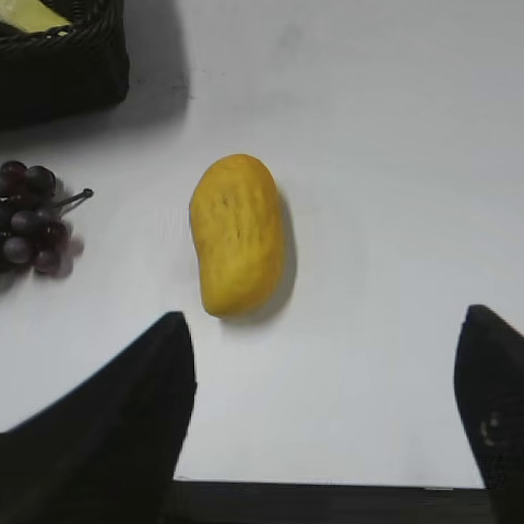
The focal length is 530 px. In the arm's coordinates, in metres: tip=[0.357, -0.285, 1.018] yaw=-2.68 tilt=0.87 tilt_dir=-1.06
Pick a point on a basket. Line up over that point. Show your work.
Basket: pixel (62, 71)
Going straight down, the gripper lands at: (342, 445)
Error right in the image ≈ -0.190 m
Error up in the image ≈ 0.245 m
Image right, in the arm's axes = (cos(yaw), sin(yaw)) = (cos(-2.68), sin(-2.68)) = (-0.895, -0.445)
Image up, in the arm's axes = (-sin(yaw), cos(yaw)) = (0.445, -0.895)
Move = error right × image right + error up × image up = -0.190 × (-0.895, -0.445) + 0.245 × (0.445, -0.895) = (0.279, -0.135) m
New position = tip + move = (0.357, -0.285) + (0.279, -0.135) = (0.636, -0.420) m
Distance to move = √(0.279² + (-0.135)²) = 0.310 m
Already lined up (within 0.02 m)? 0.310 ≥ 0.02, so no
